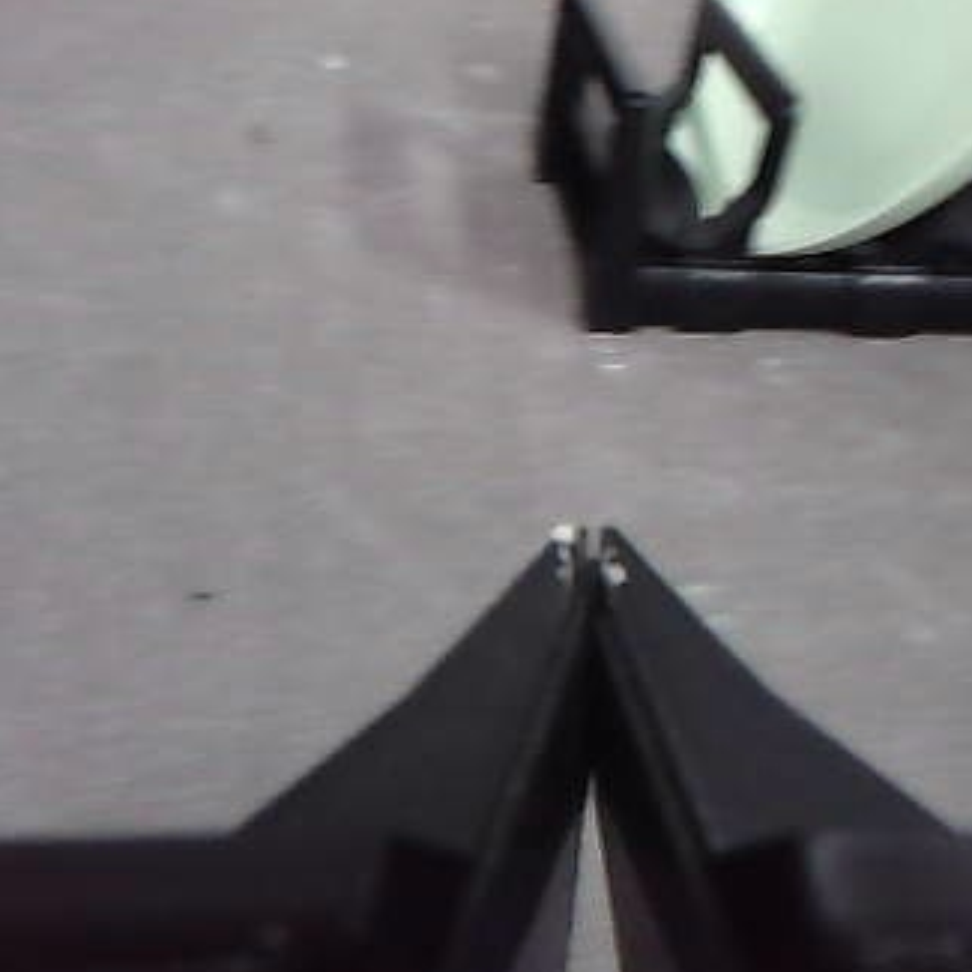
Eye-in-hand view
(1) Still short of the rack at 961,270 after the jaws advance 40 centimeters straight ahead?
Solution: No
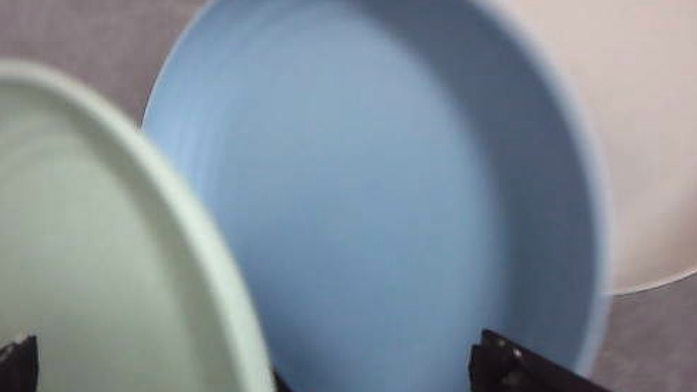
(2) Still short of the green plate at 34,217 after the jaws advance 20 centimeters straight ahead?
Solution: No
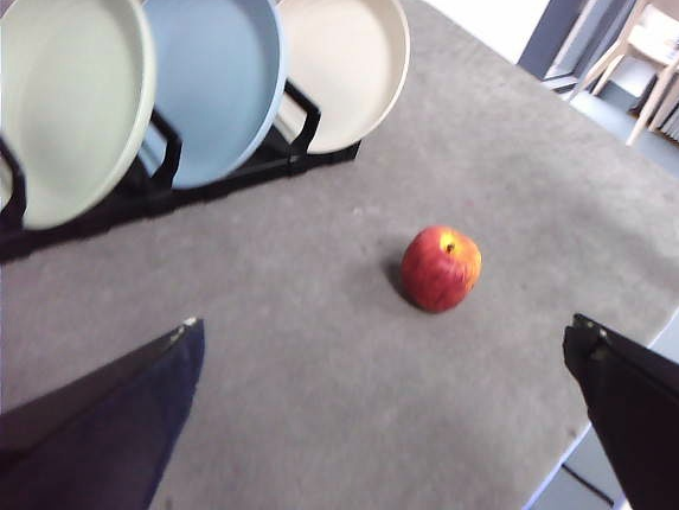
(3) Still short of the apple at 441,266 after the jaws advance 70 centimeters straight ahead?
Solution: No
